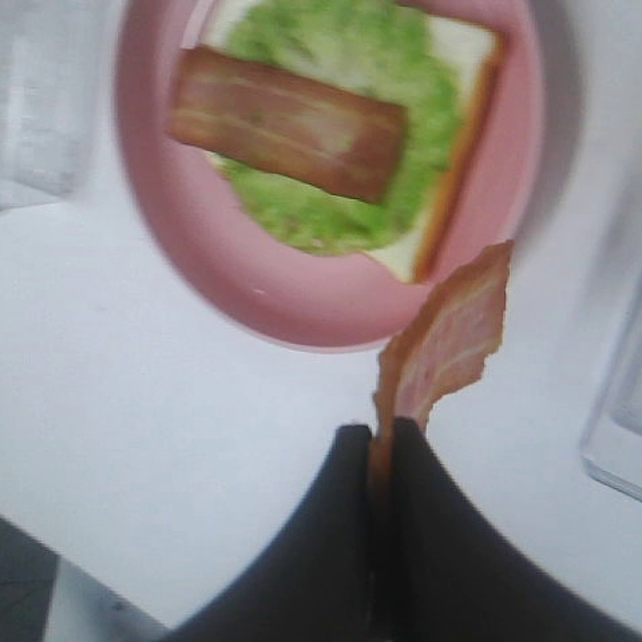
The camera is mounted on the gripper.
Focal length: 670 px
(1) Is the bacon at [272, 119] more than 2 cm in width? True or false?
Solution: True.
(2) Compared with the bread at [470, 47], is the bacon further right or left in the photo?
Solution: Left.
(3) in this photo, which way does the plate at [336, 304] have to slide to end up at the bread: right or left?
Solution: Right.
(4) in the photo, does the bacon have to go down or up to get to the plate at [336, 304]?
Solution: Down.
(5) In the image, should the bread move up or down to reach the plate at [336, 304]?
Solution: Down.
